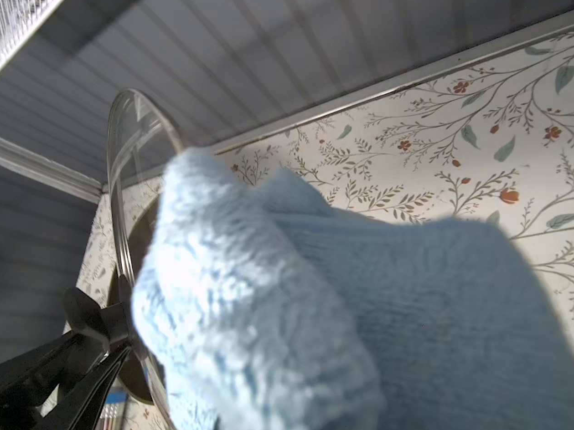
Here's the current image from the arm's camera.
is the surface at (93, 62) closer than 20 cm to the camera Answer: no
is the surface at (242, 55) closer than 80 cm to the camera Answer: yes
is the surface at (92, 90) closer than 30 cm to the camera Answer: no
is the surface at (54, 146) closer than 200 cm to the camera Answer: yes
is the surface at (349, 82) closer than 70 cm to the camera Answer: yes
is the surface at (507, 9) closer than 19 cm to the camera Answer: no
